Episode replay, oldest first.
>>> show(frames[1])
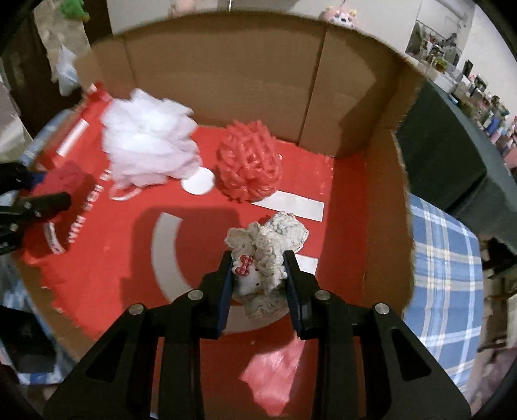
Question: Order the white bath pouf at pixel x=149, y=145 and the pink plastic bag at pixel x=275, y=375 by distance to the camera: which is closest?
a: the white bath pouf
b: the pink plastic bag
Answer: b

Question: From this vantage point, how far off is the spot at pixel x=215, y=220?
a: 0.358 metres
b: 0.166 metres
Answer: b

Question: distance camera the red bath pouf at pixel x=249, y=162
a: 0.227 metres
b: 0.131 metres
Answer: b

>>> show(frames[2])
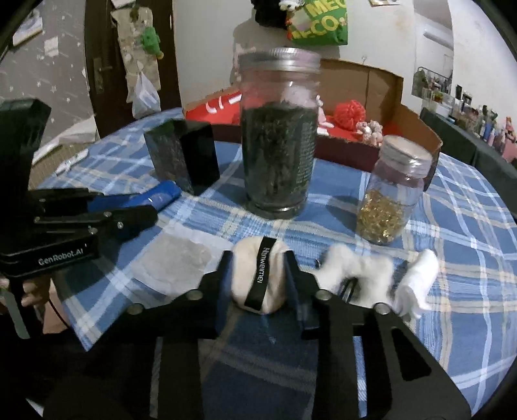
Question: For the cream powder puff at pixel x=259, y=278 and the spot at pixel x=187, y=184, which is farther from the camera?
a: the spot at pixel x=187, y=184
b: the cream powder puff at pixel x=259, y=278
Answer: a

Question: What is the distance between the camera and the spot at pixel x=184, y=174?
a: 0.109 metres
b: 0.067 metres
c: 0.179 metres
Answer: c

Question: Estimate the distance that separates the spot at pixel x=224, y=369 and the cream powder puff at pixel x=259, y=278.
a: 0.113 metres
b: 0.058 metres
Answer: b

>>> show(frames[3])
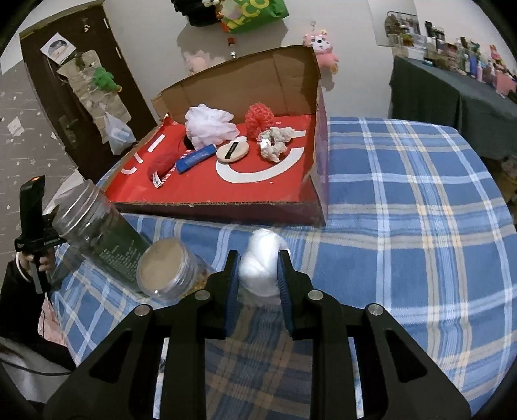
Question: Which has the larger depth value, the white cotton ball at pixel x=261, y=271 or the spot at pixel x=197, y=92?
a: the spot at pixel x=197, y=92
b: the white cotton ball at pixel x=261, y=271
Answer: a

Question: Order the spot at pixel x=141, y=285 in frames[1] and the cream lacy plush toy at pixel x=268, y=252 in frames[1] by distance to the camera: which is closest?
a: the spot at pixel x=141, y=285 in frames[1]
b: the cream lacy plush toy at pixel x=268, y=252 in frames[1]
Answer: b

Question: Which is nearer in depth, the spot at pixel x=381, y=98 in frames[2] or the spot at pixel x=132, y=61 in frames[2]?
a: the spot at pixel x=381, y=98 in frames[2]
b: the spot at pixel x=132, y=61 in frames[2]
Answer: a

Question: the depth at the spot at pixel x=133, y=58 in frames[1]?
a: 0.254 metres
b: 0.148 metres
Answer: b

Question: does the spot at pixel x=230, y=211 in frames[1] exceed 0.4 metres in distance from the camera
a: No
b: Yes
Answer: a

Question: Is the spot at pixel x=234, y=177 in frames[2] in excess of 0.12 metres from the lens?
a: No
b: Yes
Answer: b

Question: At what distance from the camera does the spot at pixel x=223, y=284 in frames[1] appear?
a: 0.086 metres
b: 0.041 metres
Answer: a

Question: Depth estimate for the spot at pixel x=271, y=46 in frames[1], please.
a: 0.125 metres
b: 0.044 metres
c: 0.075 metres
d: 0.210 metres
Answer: a

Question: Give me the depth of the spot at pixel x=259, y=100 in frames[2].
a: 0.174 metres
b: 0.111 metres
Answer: b

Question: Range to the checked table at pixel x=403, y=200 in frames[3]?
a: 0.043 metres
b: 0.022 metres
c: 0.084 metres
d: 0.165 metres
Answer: d

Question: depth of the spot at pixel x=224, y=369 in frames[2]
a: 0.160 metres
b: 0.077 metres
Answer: b

